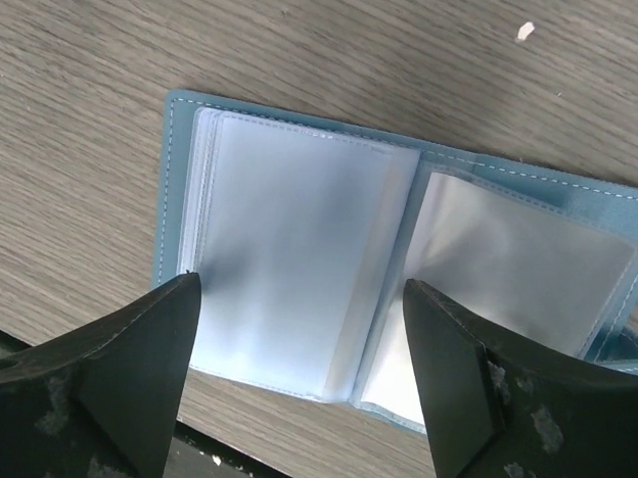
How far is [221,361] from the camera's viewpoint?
162 millimetres

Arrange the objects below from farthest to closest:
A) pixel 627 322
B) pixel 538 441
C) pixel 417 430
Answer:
pixel 417 430 > pixel 627 322 > pixel 538 441

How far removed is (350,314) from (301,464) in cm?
8.4

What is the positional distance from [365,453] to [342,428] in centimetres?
1.6

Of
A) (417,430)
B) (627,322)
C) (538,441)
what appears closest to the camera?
(538,441)

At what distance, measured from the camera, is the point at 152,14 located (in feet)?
0.458

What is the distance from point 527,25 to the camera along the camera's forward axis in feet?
0.418

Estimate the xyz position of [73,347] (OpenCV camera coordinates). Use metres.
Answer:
(-0.048, 0.021, 0.085)

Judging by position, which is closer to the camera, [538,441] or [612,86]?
[538,441]

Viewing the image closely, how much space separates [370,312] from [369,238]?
2.6 cm

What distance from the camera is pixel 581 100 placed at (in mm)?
132

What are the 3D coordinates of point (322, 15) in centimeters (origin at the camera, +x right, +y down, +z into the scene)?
(0.1, -6.8, 13.3)

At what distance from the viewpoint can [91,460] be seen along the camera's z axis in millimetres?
77

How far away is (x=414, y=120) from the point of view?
0.457ft

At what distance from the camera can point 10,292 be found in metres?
0.182

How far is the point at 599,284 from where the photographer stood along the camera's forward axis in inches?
5.29

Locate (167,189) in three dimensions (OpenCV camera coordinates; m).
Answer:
(-0.055, -0.018, 0.157)

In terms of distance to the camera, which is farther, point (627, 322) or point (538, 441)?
point (627, 322)

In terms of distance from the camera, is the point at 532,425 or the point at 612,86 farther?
the point at 612,86

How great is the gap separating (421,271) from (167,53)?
0.109 metres

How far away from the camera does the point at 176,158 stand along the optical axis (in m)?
0.153

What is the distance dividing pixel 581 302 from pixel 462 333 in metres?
0.062

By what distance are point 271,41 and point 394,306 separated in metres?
0.095
